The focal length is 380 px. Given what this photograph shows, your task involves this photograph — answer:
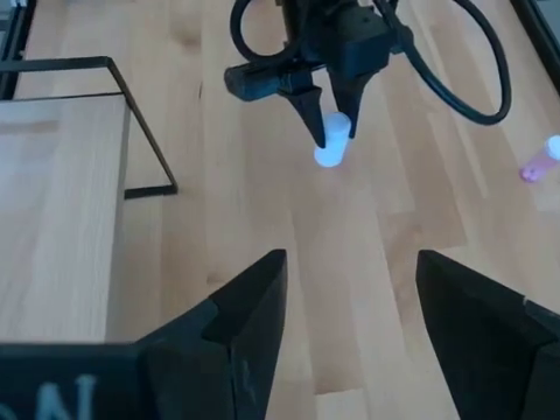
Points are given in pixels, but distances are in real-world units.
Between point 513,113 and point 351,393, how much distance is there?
0.407 m

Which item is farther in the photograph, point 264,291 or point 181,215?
point 181,215

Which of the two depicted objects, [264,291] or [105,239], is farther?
[105,239]

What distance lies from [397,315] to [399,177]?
16.1 centimetres

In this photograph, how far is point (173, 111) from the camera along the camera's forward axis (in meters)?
0.481

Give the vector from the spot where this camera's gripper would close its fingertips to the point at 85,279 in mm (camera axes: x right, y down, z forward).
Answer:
(-139, 25, 133)

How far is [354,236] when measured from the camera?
40.4 cm

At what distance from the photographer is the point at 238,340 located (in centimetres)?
6.4

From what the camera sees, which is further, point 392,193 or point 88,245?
point 392,193

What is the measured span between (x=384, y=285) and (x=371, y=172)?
0.136 m

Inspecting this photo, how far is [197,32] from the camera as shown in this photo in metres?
0.542

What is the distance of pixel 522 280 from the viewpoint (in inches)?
14.84

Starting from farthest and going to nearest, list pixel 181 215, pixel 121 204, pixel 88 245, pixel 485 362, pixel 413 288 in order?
pixel 181 215
pixel 413 288
pixel 121 204
pixel 88 245
pixel 485 362

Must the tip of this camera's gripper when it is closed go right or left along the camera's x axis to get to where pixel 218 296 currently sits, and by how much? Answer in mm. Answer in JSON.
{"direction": "left", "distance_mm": 32}

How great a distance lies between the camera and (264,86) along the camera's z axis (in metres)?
0.318

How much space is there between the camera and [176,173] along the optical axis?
1.454ft

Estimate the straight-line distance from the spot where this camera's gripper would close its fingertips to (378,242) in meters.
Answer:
0.306

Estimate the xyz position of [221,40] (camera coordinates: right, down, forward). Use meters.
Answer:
(-0.082, -0.240, 0.533)

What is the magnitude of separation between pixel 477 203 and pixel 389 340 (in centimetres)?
19.2

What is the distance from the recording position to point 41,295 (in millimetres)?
237

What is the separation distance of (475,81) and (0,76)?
24.86 inches

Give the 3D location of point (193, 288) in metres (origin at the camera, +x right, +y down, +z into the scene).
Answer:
(-0.086, 0.079, 0.384)

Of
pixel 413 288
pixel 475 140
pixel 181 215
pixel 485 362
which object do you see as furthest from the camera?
pixel 475 140

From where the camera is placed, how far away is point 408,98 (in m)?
0.484

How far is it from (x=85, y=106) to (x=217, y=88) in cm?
22.1

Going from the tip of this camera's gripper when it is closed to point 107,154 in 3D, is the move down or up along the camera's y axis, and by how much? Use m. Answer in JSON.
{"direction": "up", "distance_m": 0.058}

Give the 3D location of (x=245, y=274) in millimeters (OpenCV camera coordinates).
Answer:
(-8, 15, 90)
